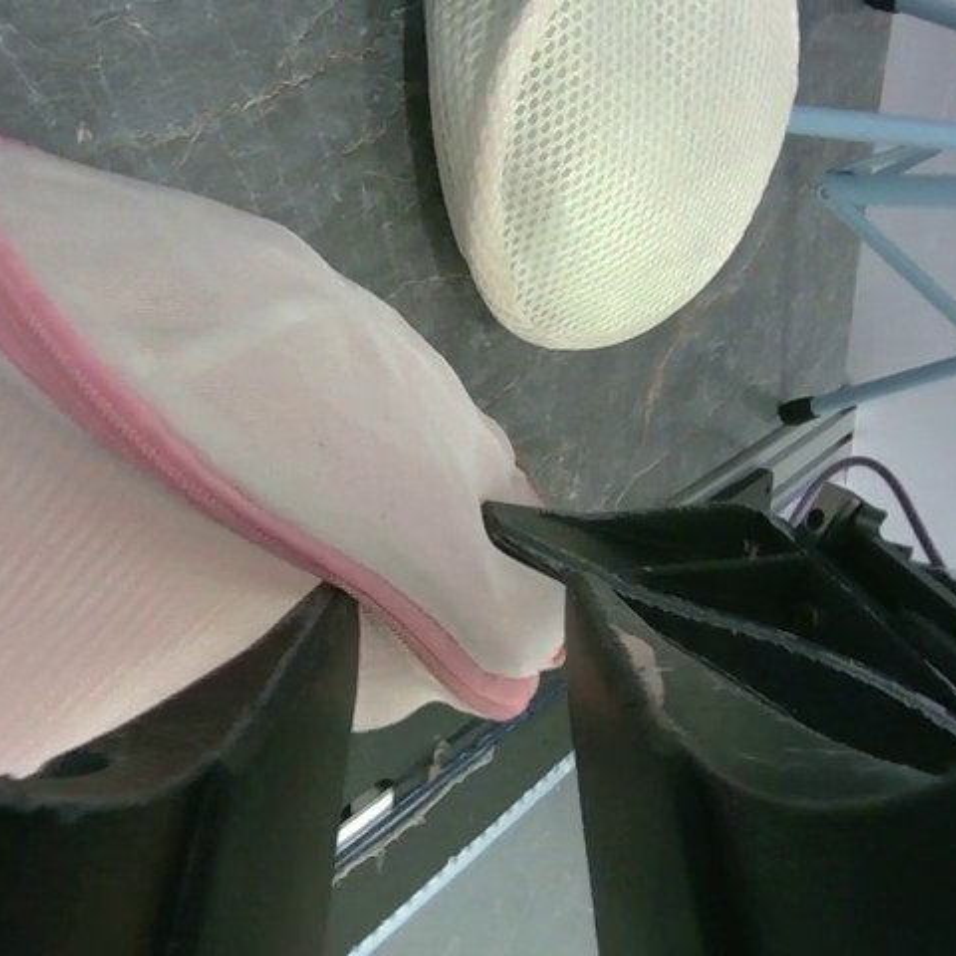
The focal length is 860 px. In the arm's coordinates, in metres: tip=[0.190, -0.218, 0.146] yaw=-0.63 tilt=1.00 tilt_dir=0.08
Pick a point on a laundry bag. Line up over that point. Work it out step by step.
Laundry bag: pixel (12, 459)
Spot straight below the gripper: (370, 557)
Error right in the image ≈ -0.045 m
Error up in the image ≈ 0.021 m
Image right, in the arm's axes = (cos(yaw), sin(yaw)) = (cos(-0.63), sin(-0.63)) = (0.808, -0.589)
Image up, in the arm's axes = (-sin(yaw), cos(yaw)) = (0.589, 0.808)
Move = error right × image right + error up × image up = -0.045 × (0.808, -0.589) + 0.021 × (0.589, 0.808) = (-0.024, 0.043) m
Target = tip + move = (0.190, -0.218) + (-0.024, 0.043) = (0.166, -0.175) m
Distance to move = √((-0.024)² + 0.043²) = 0.049 m
Lined up before moving (within 0.02 m)? 0.049 ≥ 0.02, so no
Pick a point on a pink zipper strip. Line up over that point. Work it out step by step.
Pink zipper strip: pixel (12, 309)
Spot straight below the gripper: (370, 557)
Error right in the image ≈ -0.043 m
Error up in the image ≈ 0.048 m
Image right, in the arm's axes = (cos(yaw), sin(yaw)) = (cos(-0.63), sin(-0.63)) = (0.808, -0.589)
Image up, in the arm's axes = (-sin(yaw), cos(yaw)) = (0.589, 0.808)
Move = error right × image right + error up × image up = -0.043 × (0.808, -0.589) + 0.048 × (0.589, 0.808) = (-0.006, 0.064) m
Target = tip + move = (0.190, -0.218) + (-0.006, 0.064) = (0.184, -0.154) m
Distance to move = √((-0.006)² + 0.064²) = 0.064 m
Lined up before moving (within 0.02 m)? 0.064 ≥ 0.02, so no
